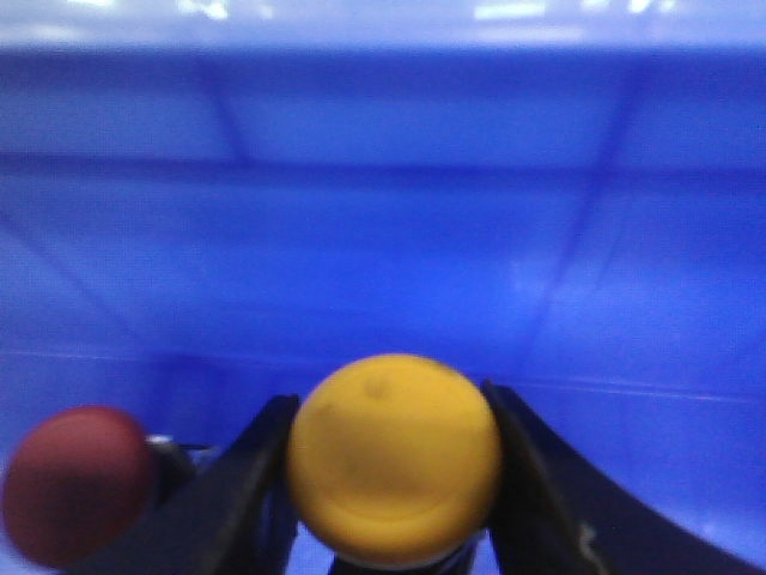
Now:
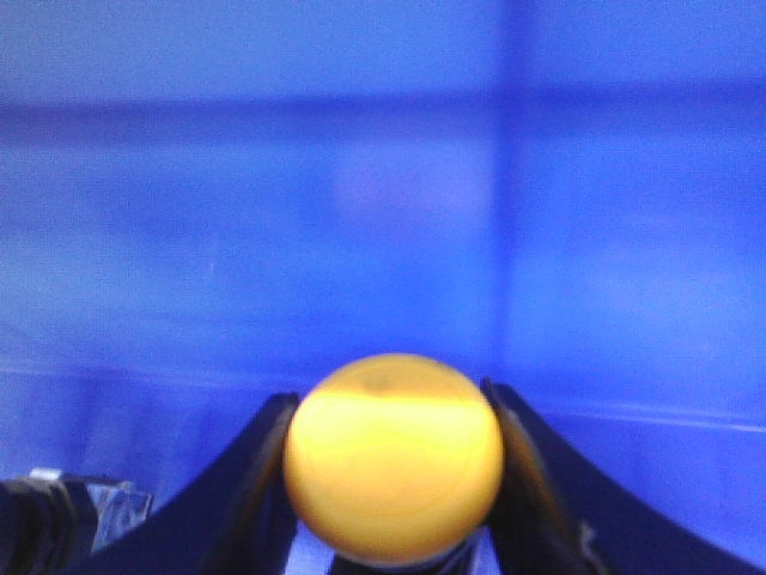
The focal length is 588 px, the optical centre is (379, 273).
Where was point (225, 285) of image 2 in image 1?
[323, 281]
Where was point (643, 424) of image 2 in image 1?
[628, 399]
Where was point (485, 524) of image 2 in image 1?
moved
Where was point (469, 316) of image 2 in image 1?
[508, 308]
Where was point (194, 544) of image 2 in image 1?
on the gripper
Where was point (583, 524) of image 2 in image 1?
on the gripper
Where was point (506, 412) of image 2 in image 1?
on the gripper
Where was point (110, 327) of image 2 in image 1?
[204, 316]
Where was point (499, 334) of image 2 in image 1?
[527, 323]
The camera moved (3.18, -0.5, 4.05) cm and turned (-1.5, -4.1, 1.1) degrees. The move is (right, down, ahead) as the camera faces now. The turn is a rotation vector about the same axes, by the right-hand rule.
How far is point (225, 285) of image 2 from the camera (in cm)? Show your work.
Match in image 1: (323, 281)
Lens distortion: small
Without the rotation = (323, 281) rotated by (1.5, 4.1, -1.1) degrees = (365, 266)
Shift in x = 365 − 225 = 140 px
Pixels from centre = 365 − 379 = -14 px
Depth = (focal length × move right − pixels from centre × move ahead) ÷ shift = (588 × 3.18 − (-14) × 4.05) ÷ 140 = (1869.84 − (-56.7)) ÷ 140 = 1926.54 ÷ 140 = 13.8 cm
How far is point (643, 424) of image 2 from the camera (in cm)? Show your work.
Match in image 1: (628, 399)
Lens distortion: small
Without the rotation = (628, 399) rotated by (1.5, 4.1, -1.1) degrees = (680, 382)
Shift in y = 382 − 424 = -42 px
Pixels from centre = 382 − 273 = 109 px
Depth = (focal length × move down − pixels from centre × move ahead) ÷ shift = (588 × (-0.5) − 109 × 4.05) ÷ (-42) = (-294 − 441.45) ÷ (-42) = -735.45 ÷ (-42) = 17.5 cm
